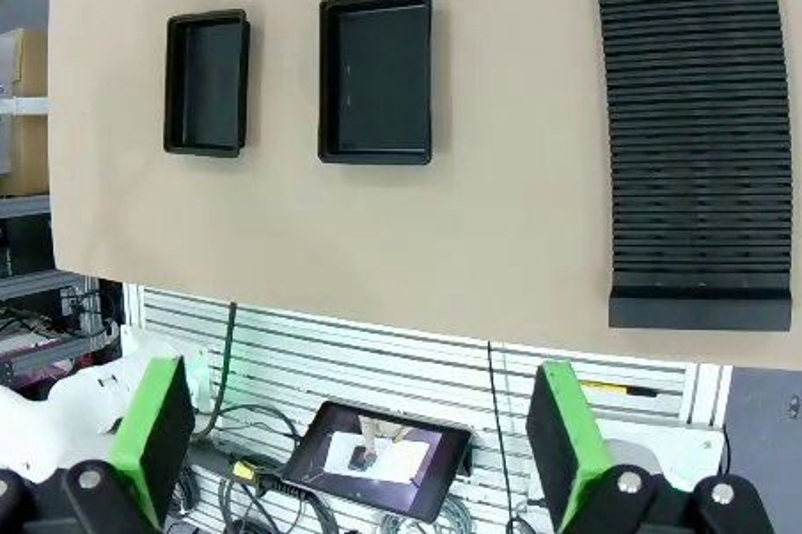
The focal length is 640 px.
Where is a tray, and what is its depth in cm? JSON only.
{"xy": [373, 34], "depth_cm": 71.3}
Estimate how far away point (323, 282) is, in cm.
77.8
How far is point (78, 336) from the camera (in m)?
2.205
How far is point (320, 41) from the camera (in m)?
0.718
